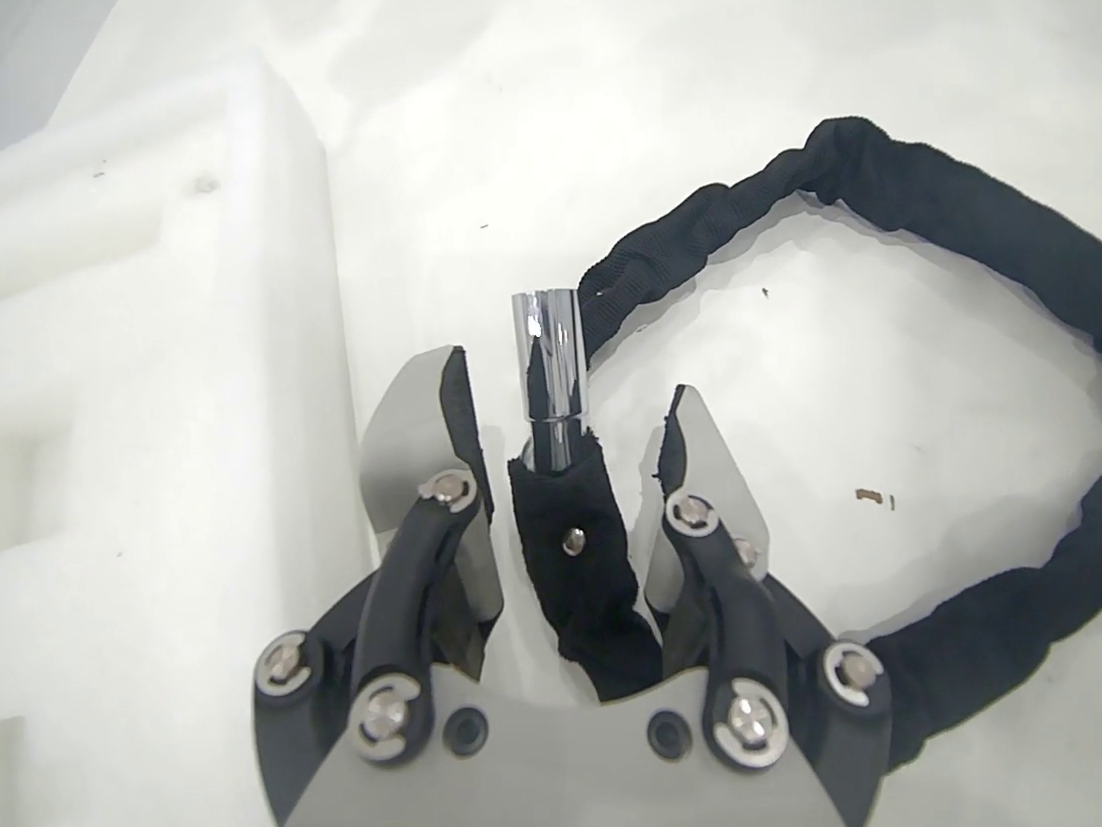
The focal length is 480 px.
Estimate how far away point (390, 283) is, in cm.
18.8
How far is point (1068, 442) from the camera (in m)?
0.15
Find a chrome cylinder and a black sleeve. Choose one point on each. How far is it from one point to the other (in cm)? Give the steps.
Chrome cylinder: pixel (548, 365), depth ≈ 12.1 cm
Black sleeve: pixel (577, 559), depth ≈ 11.8 cm
Gap in the image plane ≈ 4.9 cm
Depth gap = 12.1 - 11.8 = 0.3 cm
Total distance = √(gap in the image plane² + depth gap²) = √(4.9² + 0.3²) = 4.9 cm
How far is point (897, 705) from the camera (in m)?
0.11
